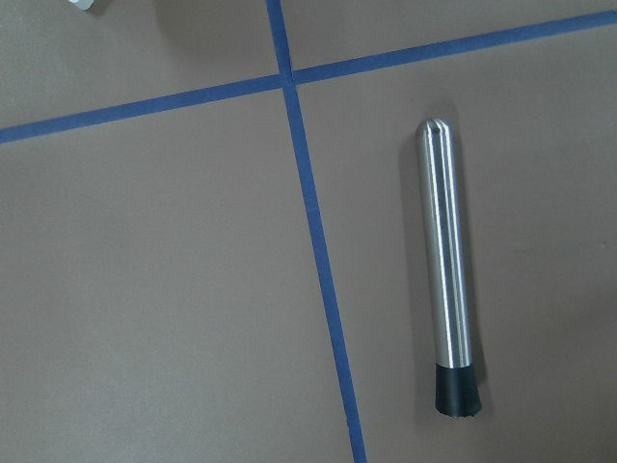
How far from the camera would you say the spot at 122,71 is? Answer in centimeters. 31.4
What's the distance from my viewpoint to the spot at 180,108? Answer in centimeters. 31.8
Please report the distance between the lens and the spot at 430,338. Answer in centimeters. 33.8
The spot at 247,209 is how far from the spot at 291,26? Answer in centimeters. 13.2
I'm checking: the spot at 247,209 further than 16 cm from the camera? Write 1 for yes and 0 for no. 1
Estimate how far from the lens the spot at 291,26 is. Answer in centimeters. 31.2
